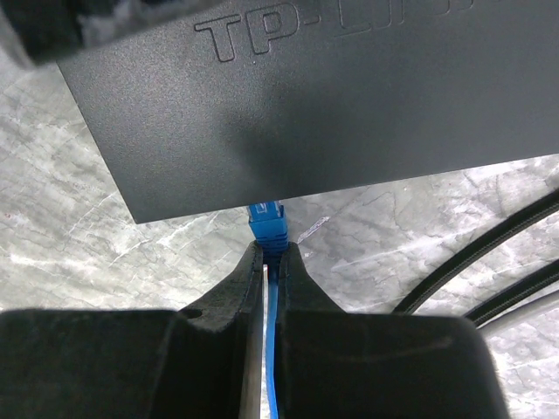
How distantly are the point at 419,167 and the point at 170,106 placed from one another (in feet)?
0.25

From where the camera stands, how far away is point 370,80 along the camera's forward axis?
9.1 centimetres

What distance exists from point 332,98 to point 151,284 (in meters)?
0.12

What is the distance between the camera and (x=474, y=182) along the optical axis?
0.13m

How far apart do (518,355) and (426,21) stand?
186mm

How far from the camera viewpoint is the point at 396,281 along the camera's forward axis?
0.16 m

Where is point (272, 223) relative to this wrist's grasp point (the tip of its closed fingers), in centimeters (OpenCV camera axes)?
(0.0, -1.3, -2.0)

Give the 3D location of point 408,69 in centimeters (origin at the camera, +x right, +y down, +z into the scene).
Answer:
(3.2, -3.6, 8.9)

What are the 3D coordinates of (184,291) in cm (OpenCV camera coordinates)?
(-5.0, 4.1, 16.8)

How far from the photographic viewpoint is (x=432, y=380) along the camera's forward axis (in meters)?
0.03

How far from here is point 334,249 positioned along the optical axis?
0.501ft

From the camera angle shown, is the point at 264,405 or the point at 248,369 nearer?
the point at 248,369

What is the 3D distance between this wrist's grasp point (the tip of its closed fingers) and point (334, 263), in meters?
0.03

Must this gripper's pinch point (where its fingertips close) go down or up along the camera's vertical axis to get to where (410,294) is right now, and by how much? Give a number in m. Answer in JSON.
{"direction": "down", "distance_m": 0.023}

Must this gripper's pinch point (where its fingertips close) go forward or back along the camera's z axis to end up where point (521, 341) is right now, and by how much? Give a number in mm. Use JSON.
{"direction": "forward", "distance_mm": 31}

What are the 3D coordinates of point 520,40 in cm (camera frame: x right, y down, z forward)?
(5.9, -4.2, 8.6)

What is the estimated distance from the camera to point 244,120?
0.10m

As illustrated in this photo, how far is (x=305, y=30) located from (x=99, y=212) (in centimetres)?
11.4

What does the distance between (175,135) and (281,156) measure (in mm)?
32

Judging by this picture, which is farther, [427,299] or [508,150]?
[427,299]

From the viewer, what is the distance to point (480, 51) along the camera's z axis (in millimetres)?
87

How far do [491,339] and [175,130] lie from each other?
0.19m

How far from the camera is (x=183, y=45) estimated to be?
0.297 ft

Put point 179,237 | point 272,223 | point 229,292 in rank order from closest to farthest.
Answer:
1. point 229,292
2. point 272,223
3. point 179,237

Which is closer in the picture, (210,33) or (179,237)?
(210,33)

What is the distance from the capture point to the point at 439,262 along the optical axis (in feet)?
0.51

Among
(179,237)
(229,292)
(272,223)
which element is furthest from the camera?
(179,237)
